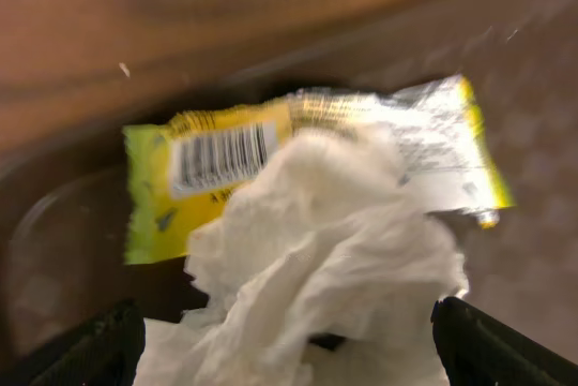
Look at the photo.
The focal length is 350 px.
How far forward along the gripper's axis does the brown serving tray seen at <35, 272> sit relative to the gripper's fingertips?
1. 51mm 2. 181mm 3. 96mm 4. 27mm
4
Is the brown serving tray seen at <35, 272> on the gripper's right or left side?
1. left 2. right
1
